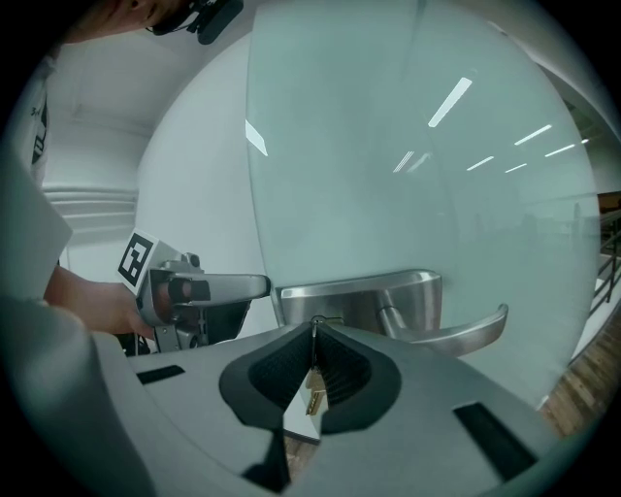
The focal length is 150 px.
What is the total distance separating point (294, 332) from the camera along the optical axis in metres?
0.091

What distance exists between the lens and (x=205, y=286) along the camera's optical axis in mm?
128

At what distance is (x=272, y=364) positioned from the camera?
0.064m

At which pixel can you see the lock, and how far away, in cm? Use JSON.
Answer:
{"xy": [359, 296], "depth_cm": 13.5}

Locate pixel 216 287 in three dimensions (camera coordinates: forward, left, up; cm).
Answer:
(13.2, 9.7, -4.1)

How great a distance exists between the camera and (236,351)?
6.1 centimetres

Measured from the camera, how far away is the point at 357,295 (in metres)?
0.135

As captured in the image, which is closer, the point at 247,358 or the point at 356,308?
the point at 247,358

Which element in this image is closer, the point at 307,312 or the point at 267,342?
the point at 267,342

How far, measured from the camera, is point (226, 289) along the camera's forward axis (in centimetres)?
13.6

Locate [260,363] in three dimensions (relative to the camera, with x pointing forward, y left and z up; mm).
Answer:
(58, 25, -56)

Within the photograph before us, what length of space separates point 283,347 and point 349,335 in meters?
0.040

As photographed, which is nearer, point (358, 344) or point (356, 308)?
point (358, 344)

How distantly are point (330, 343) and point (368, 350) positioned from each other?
0.095 ft

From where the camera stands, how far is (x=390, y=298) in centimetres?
13.7

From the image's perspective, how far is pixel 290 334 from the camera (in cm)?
8.7

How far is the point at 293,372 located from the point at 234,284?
10.2 cm

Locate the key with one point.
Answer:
(313, 388)

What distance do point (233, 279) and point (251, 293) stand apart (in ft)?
0.082
